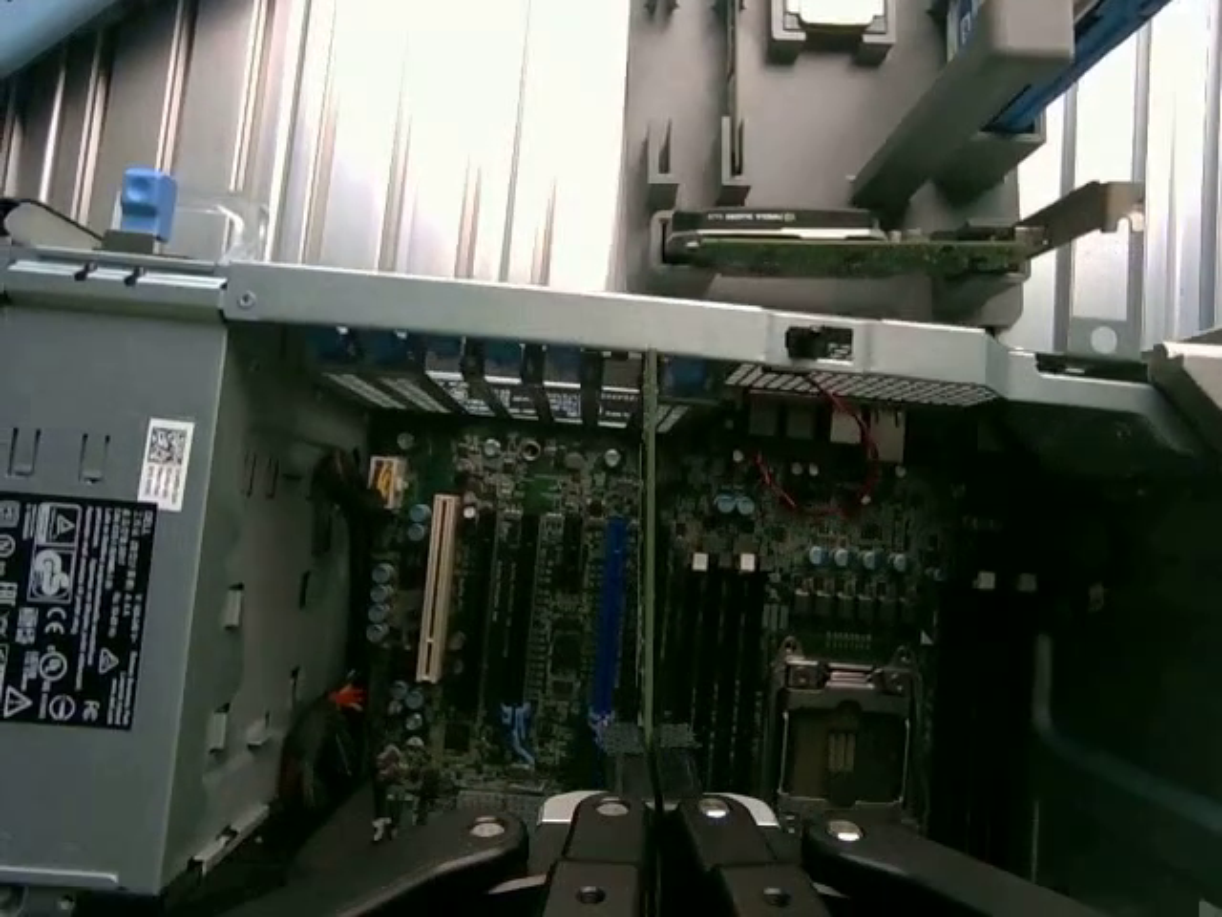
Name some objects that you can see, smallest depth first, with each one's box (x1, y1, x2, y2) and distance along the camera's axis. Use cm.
- gray plastic panel: [0, 296, 361, 892], 23.9 cm
- computer motherboard: [367, 424, 642, 823], 35.6 cm
- computer motherboard: [657, 403, 951, 820], 36.3 cm
- gray plastic panel: [622, 0, 1022, 325], 39.3 cm

